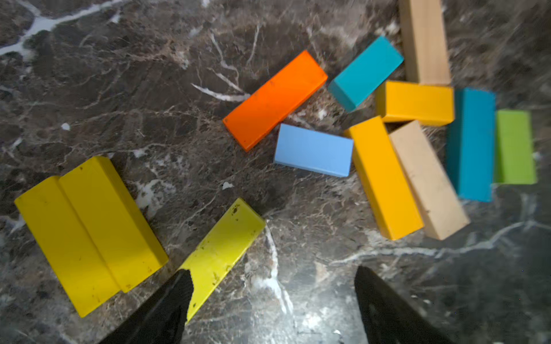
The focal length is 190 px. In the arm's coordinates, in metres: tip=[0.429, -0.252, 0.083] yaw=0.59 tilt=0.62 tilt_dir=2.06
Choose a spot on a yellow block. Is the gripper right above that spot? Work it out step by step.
Yellow block: pixel (381, 176)
Going straight down, the gripper lands at: (265, 244)
Error right in the picture ≈ 0.092 m
Error up in the picture ≈ 0.051 m
Picture right, in the arm's axes = (cos(yaw), sin(yaw)) = (cos(0.59), sin(0.59)) = (0.831, 0.556)
Picture up, in the arm's axes = (-sin(yaw), cos(yaw)) = (-0.556, 0.831)
Move = error right * picture right + error up * picture up = 0.092 * (0.831, 0.556) + 0.051 * (-0.556, 0.831) = (0.048, 0.094) m
Target = tip + move = (0.429, -0.252) + (0.048, 0.094) = (0.477, -0.158) m
Distance to move = sqrt(0.048^2 + 0.094^2) = 0.106 m
Lined up (within 0.02 m)? 0.106 >= 0.02, so no
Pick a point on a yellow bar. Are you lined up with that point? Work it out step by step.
Yellow bar: pixel (217, 253)
Going straight down, the gripper lands at: (265, 244)
Error right in the picture ≈ -0.036 m
Error up in the picture ≈ -0.002 m
Picture right, in the arm's axes = (cos(yaw), sin(yaw)) = (cos(0.59), sin(0.59)) = (0.831, 0.556)
Picture up, in the arm's axes = (-sin(yaw), cos(yaw)) = (-0.556, 0.831)
Move = error right * picture right + error up * picture up = -0.036 * (0.831, 0.556) + (-0.002) * (-0.556, 0.831) = (-0.029, -0.022) m
Target = tip + move = (0.429, -0.252) + (-0.029, -0.022) = (0.400, -0.274) m
Distance to move = sqrt((-0.029)^2 + (-0.022)^2) = 0.036 m
Lined up (within 0.02 m)? 0.036 >= 0.02, so no
